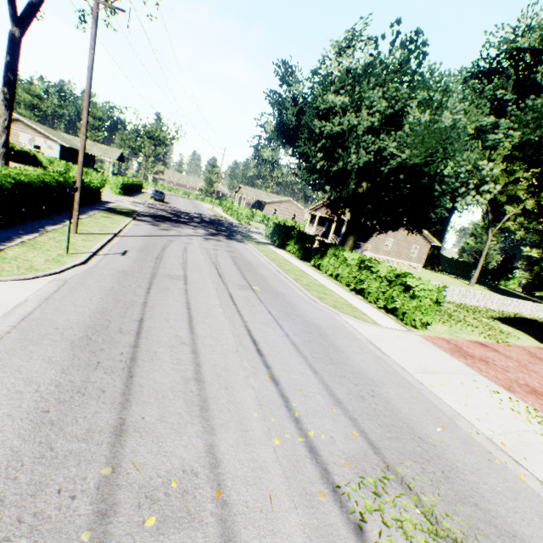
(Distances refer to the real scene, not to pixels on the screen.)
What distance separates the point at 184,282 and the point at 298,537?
8.14m

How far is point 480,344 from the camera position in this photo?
39.5 feet

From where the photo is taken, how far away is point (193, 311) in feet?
25.6

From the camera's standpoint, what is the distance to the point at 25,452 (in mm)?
3117

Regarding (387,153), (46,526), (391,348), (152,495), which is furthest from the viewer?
(387,153)

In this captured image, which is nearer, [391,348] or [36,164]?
[391,348]

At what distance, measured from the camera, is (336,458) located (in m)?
4.16

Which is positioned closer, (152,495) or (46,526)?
(46,526)

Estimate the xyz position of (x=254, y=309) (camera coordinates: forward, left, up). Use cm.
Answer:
(916, 56, -127)

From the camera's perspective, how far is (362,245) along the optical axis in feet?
124

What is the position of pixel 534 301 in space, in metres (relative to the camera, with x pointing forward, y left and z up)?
(42.06, -40.68, -4.67)

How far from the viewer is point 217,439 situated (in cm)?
395

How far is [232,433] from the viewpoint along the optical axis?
411 centimetres

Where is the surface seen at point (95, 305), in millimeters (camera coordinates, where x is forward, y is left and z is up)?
(6719, 4357, -829)

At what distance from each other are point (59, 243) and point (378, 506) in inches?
481

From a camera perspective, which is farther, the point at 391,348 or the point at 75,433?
the point at 391,348

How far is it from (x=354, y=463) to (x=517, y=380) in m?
8.61

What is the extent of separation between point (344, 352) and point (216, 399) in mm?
4275

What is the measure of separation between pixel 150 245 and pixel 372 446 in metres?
13.0

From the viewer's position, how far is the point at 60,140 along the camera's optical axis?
131ft

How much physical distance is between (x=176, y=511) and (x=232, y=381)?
7.85ft

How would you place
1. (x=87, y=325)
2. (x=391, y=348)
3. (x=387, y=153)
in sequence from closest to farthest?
(x=87, y=325) → (x=391, y=348) → (x=387, y=153)

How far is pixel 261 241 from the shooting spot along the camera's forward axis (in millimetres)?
26469
